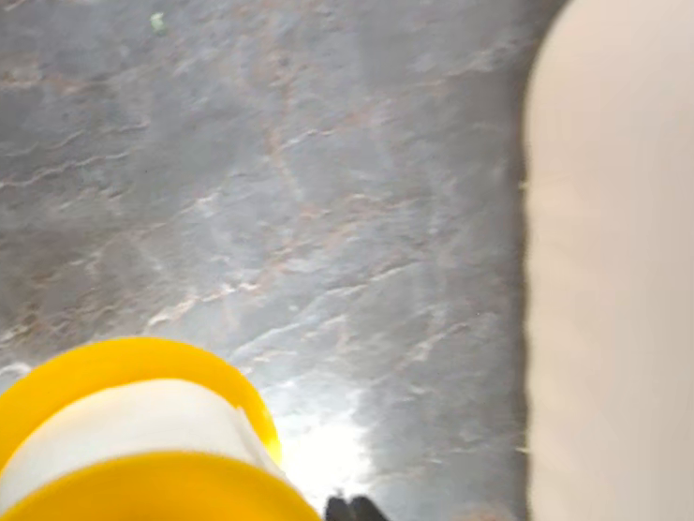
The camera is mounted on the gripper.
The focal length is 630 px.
The spot at pixel [582, 456] is more remote from the camera than the spot at pixel [193, 136] by 0.036 metres.
Looking through the camera, the spot at pixel [228, 151] is about 0.150 metres away.
The range from the camera to the spot at pixel [557, 137] is 0.167 metres.
The spot at pixel [683, 437] has a depth from the camera of 0.146 metres.
Seen from the camera, the spot at pixel [225, 76] lies at a depth of 0.145 metres.
The spot at pixel [228, 151] and the spot at pixel [683, 437] are 0.101 metres apart.
The estimated depth of the spot at pixel [264, 199] from the camera is 0.157 metres.
